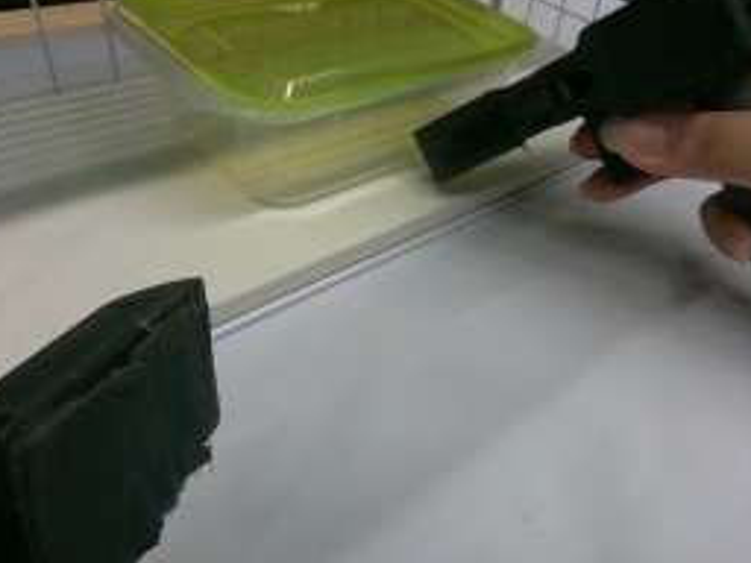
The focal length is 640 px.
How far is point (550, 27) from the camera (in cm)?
45.5
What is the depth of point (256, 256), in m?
0.22
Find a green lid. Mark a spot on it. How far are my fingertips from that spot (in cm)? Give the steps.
Where the fingertips would meet: pixel (521, 321), depth ≈ 11.2 cm
Green lid: pixel (297, 42), depth ≈ 31.3 cm
Ahead = object depth - fingertip depth = 31.3 - 11.2 = 20.1 cm
Right of the fingertips ≈ -9.1 cm
Down from the fingertips ≈ -12.6 cm
Total distance = sqrt(ahead^2 + right^2 + down^2) = sqrt(20.1^2 + (-9.1)^2 + (-12.6)^2) = 25.4 cm
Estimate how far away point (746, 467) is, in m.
0.20
